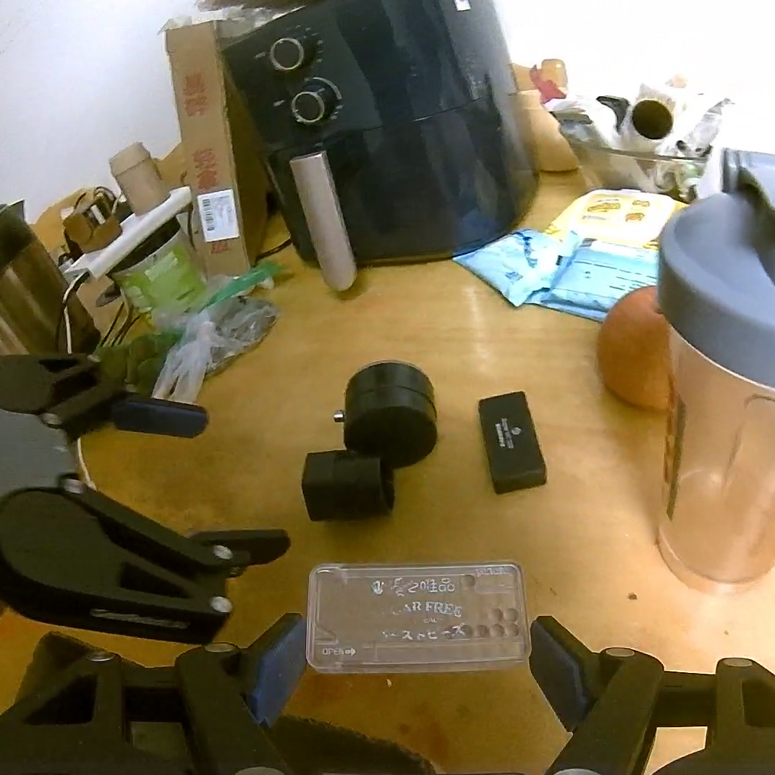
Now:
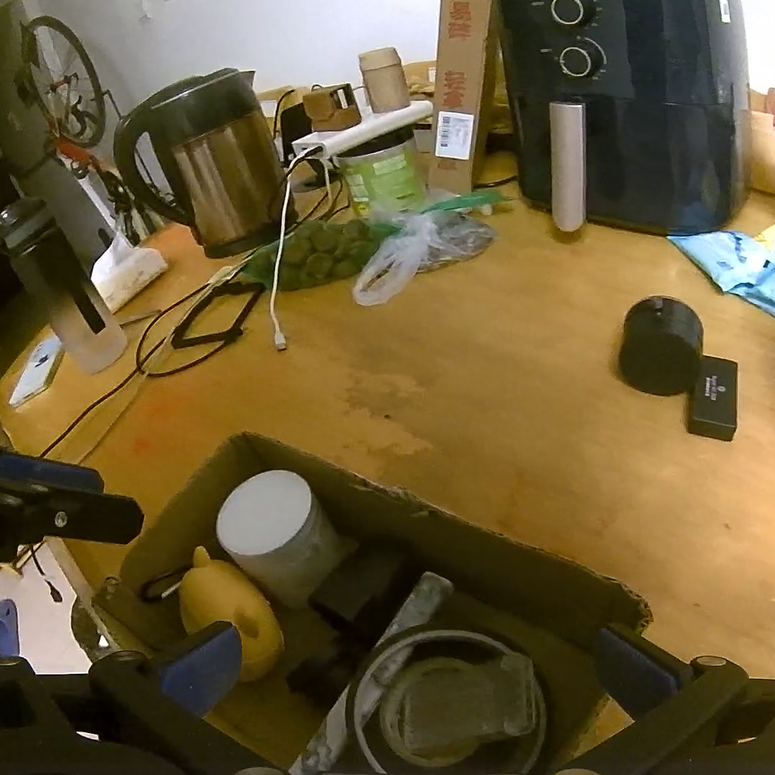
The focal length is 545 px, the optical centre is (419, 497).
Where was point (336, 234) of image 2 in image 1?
[124, 357]
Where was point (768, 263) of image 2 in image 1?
[560, 258]
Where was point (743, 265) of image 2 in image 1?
[534, 270]
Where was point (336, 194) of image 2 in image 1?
[128, 304]
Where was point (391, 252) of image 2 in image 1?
[176, 363]
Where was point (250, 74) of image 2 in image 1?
[20, 205]
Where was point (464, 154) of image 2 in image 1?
[233, 232]
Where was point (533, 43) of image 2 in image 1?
[266, 98]
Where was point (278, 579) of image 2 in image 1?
hidden
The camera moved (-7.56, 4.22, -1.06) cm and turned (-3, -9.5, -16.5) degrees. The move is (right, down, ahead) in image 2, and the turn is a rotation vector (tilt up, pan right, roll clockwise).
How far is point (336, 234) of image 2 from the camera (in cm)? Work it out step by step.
Same point in image 1: (124, 357)
Lens distortion: too large to triangulate
Depth ≈ 52.0 cm
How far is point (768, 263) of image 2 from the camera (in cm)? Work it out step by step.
Same point in image 1: (560, 258)
Lens distortion: too large to triangulate
Depth ≈ 37.2 cm
